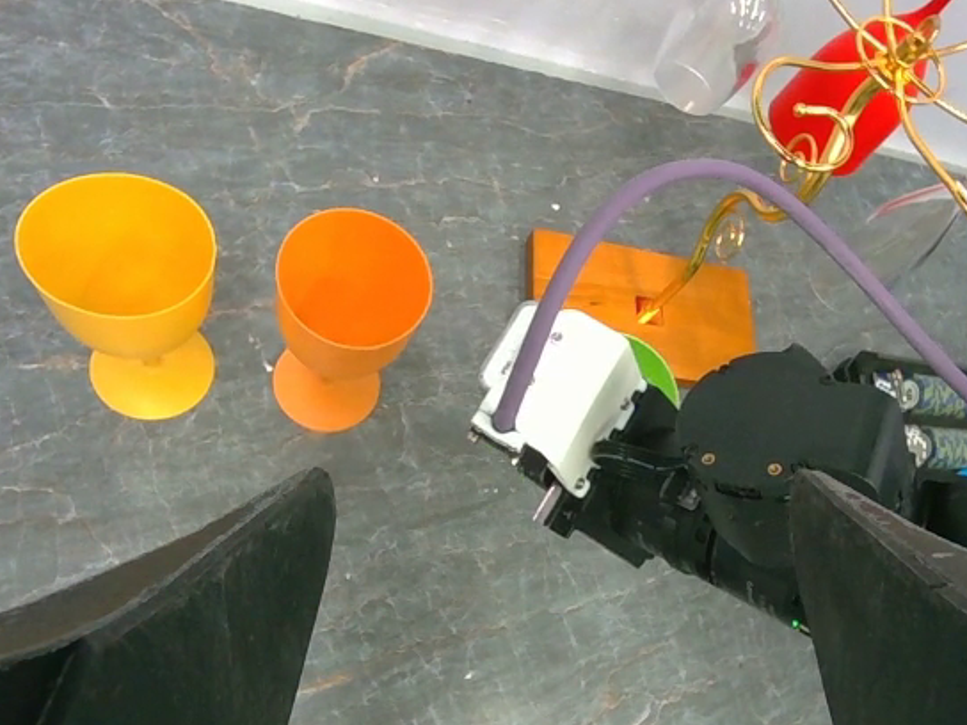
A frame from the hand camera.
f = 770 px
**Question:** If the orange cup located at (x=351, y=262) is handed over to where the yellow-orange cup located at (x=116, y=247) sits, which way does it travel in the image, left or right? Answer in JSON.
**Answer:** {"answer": "left"}

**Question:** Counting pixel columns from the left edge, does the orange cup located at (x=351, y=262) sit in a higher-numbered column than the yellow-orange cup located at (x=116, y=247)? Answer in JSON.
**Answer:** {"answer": "yes"}

